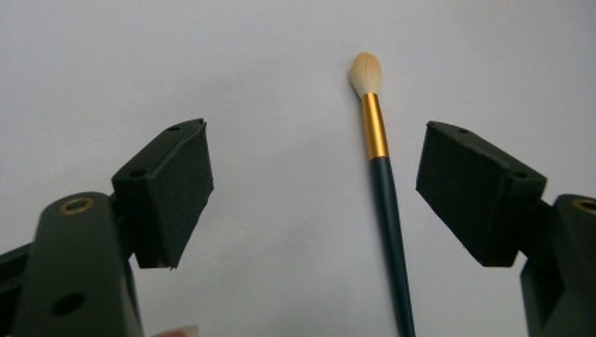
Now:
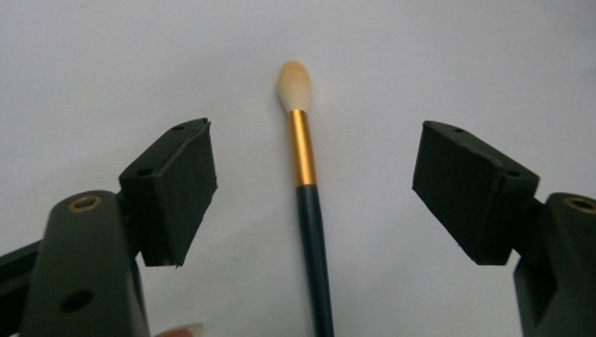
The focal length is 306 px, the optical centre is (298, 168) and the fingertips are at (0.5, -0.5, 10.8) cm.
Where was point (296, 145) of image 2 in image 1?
[370, 123]
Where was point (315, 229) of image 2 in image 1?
[390, 194]
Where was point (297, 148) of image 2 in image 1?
[371, 125]
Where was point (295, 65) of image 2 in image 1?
[368, 56]
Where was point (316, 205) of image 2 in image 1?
[390, 175]
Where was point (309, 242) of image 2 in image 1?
[384, 206]
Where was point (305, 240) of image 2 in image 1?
[380, 205]
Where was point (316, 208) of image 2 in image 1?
[390, 177]
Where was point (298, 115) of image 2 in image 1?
[372, 98]
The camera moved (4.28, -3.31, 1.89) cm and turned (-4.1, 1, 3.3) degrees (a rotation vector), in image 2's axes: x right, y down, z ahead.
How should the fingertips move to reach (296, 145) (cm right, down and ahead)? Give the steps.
Match in image 1: (370, 123)
Lens distortion: small
With the camera's turn undone = (370, 123) rotated by (4.1, -1, -3.3) degrees = (362, 97)
Parallax in x = 362 - 296 = 66 px
Pixels from centre = 362 - 298 = 64 px
Depth = (focal length × move right - pixels from centre × move ahead) / parallax = (306 × 4.28 - 64 × 1.89) / 66 = (1309.68 - 120.96) / 66 = 1188.72 / 66 = 18.0 cm
Right of the camera = (x - centre x) × depth / focal length = (296 - 298) × 18.0 / 306 = -0.1 cm
Down from the camera = (y - centre y) × depth / focal length = (145 - 168) × 18.0 / 306 = -1.4 cm
From the fingertips = (right, down, depth) - fingertips = (-0.1, -1.4, 18.0) - (0.5, -0.5, 10.8) = (-0.6, -0.9, 7.2) cm
Is that point where the fingertips would close? no
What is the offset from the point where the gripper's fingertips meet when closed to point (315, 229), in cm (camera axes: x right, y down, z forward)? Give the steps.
Match in image 1: (390, 194)
Lens distortion: small
With the camera's turn undone = (390, 194) rotated by (4.1, -1, -3.3) degrees = (385, 167)
Parallax in x = 385 - 315 = 70 px
Pixels from centre = 385 - 298 = 87 px
Depth = (focal length × move right - pixels from centre × move ahead) / parallax = (306 × 4.28 - 87 × 1.89) / 70 = (1309.68 - 164.43) / 70 = 1145.25 / 70 = 16.4 cm
Right of the camera = (x - centre x) × depth / focal length = (315 - 298) × 16.4 / 306 = 0.9 cm
Down from the camera = (y - centre y) × depth / focal length = (229 - 168) × 16.4 / 306 = 3.3 cm
From the fingertips = (right, down, depth) - fingertips = (0.9, 3.3, 16.4) - (0.5, -0.5, 10.8) = (0.4, 3.8, 5.6) cm
Is that point where the fingertips would close? no
